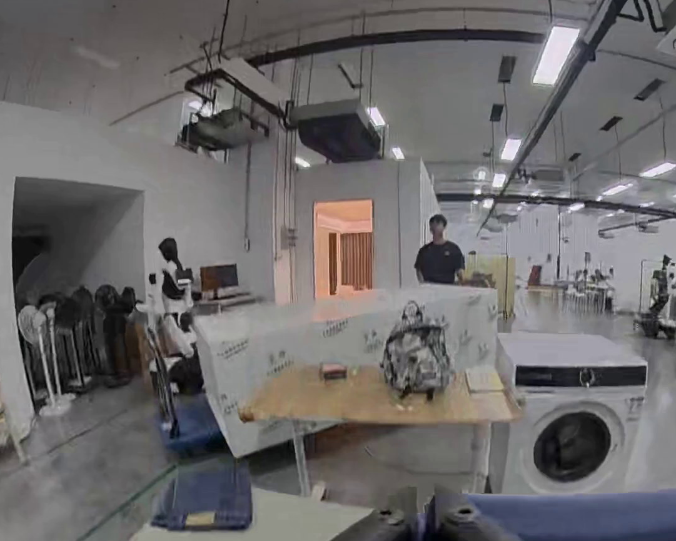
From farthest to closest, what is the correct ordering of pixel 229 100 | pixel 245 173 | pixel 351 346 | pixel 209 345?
pixel 245 173, pixel 229 100, pixel 351 346, pixel 209 345

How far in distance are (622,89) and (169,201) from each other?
850.3 centimetres

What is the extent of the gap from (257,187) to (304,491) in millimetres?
5491

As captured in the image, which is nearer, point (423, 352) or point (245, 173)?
point (423, 352)

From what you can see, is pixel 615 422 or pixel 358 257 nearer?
pixel 615 422

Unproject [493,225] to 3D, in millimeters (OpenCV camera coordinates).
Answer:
(3286, -1058, 7162)

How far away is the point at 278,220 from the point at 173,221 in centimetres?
187.3

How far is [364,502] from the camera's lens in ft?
5.09

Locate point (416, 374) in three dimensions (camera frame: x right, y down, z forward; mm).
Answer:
(277, 373, 1212)

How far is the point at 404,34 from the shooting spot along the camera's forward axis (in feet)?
10.80

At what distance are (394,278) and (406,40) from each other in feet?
12.61

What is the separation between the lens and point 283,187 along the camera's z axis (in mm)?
6331

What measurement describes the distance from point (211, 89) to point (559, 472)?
579.3cm

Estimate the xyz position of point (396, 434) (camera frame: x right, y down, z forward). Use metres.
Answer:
(0.393, 1.182, 2.362)

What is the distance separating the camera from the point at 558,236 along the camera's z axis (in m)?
6.53

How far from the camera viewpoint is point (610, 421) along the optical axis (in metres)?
1.02

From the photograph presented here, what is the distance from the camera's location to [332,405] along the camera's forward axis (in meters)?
1.19

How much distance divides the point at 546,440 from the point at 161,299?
3.47 meters

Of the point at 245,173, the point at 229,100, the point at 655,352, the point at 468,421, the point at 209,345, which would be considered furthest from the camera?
the point at 245,173

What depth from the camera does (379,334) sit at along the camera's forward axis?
2250 millimetres

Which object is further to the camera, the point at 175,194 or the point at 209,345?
the point at 175,194

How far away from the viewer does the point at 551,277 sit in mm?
6536

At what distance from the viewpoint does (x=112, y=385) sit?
3.69 metres
